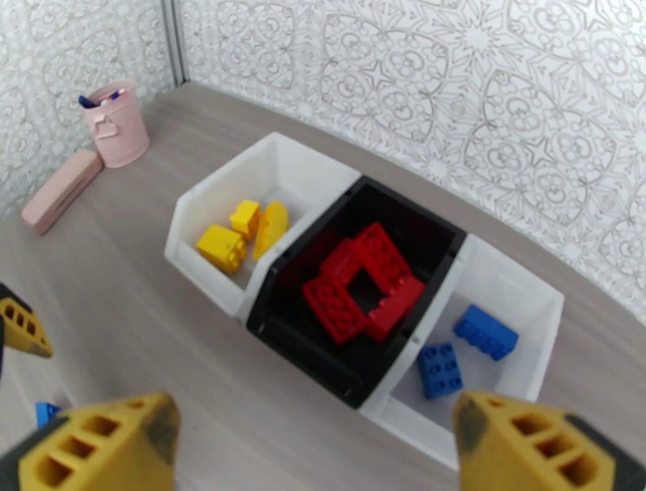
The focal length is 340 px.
The estimated distance from the pink cup at [117, 126] to the flat pink case at [60, 190] is 0.133m.
Of the point at [180, 48] and the point at [521, 178], the shallower in depth is the point at [521, 178].
The distance from the camera to the flat pink case at [60, 190] comes out to 0.386m.
The real-world distance between the point at [224, 182] and the point at [180, 48] is approximately 0.509m.
distance from the point at [258, 355] to the point at [274, 135] is roughly 0.240m
The camera sees the point at [258, 355] at a depth of 0.300m.
